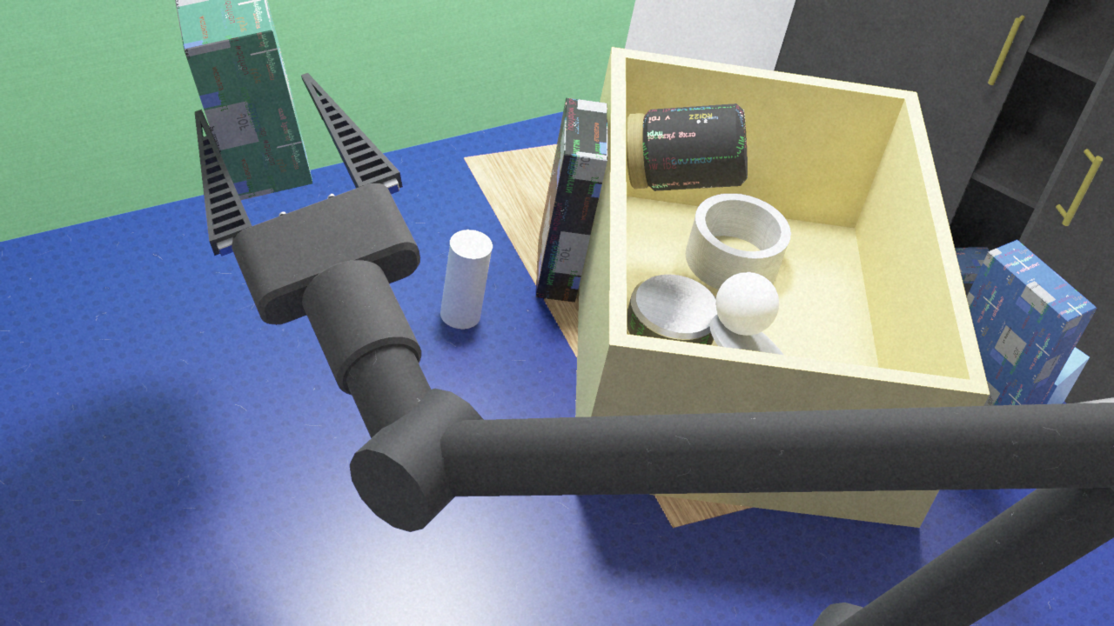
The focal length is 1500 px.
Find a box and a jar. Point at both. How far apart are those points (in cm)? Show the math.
Box: pixel (244, 93), depth ≈ 103.3 cm
Jar: pixel (687, 148), depth ≈ 131.2 cm
Gap across the image ≈ 32.8 cm
Depth gap = 131.2 − 103.3 = 27.9 cm
Distance = √(gap across the image² + depth gap²) = √(32.8² + 27.9²) = 43.1 cm
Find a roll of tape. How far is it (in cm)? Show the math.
Location: (740, 224)
Edges: (691, 228), (782, 259)
Span in pixels = √((782 − 691)² + (259 − 228)²) = 96 px
Physical span ≈ 9.1 cm
Depth = focal length × physical span / span in pixels = 1500 × 9.1 / 96 = 142.2 cm
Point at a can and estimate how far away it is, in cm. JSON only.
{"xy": [672, 309], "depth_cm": 137.5}
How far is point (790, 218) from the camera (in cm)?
155.3
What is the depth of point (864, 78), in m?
2.75
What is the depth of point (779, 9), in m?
3.61
